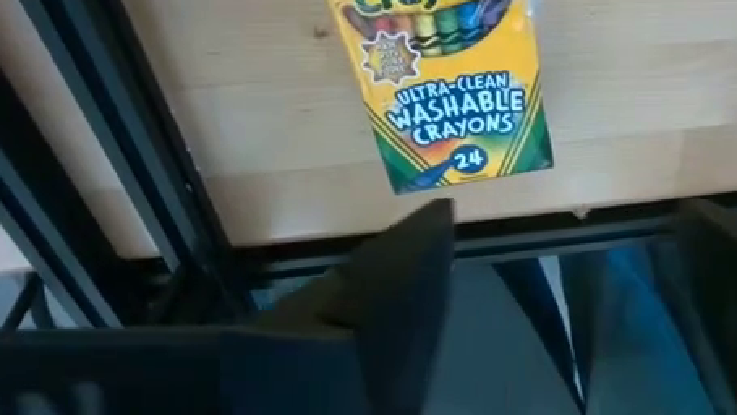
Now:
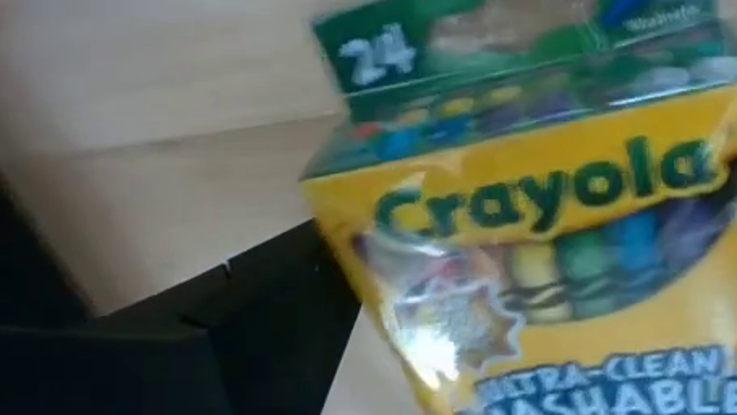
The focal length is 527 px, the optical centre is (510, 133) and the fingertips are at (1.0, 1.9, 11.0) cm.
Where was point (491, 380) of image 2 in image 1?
[404, 90]
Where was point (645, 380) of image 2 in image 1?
[475, 90]
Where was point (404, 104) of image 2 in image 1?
out of view
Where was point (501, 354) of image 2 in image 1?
[409, 74]
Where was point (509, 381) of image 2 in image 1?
[412, 91]
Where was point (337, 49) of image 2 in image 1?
out of view
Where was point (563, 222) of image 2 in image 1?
[438, 4]
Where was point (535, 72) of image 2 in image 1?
out of view
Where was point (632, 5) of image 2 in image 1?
out of view
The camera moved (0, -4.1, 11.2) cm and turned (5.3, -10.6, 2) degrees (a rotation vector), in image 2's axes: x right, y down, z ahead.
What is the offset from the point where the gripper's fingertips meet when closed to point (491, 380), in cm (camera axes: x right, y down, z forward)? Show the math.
In image 1: (404, 90)
Lens distortion: small
Corrected for the turn = (404, 90) rotated by (-5.3, 10.6, -2) degrees = (503, 141)
Parallax in y = 141 − 380 = -239 px
Pixels from centre = 141 − 133 = 8 px
Depth = (focal length × move down − pixels from centre × move ahead) ÷ parallax = (527 × (-4.1) − 8 × 11.2) ÷ (-239) = (-2160.7 − 89.6) ÷ (-239) = -2250.3 ÷ (-239) = 9.4 cm
Right of the camera = (x − centre x) × depth ÷ focal length = (491 − 510) × 9.4 ÷ 527 = -0.3 cm
Down from the camera = (y − centre y) × depth ÷ focal length = (380 − 133) × 9.4 ÷ 527 = 4.4 cm
From the fingertips = (right, down, depth) − fingertips = (-0.3, 4.4, 9.4) − (1.0, 1.9, 11.0) = (-1.3, 2.5, -1.6) cm
Is that point where the fingertips would close? no
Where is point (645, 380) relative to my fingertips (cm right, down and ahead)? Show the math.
In image 1: (475, 90)
Lens distortion: small
Corrected for the turn = (475, 90) rotated by (-5.3, 10.6, -2) degrees = (572, 138)
Parallax in y = 138 − 380 = -242 px
Pixels from centre = 138 − 133 = 5 px
Depth = (focal length × move down − pixels from centre × move ahead) ÷ parallax = (527 × (-4.1) − 5 × 11.2) ÷ (-242) = (-2160.7 − 56) ÷ (-242) = -2216.7 ÷ (-242) = 9.2 cm
Right of the camera = (x − centre x) × depth ÷ focal length = (645 − 510) × 9.2 ÷ 527 = 2.4 cm
Down from the camera = (y − centre y) × depth ÷ focal length = (380 − 133) × 9.2 ÷ 527 = 4.3 cm
From the fingertips = (right, down, depth) − fingertips = (2.4, 4.3, 9.2) − (1.0, 1.9, 11.0) = (1.4, 2.4, -1.8) cm
Is that point where the fingertips would close? maybe
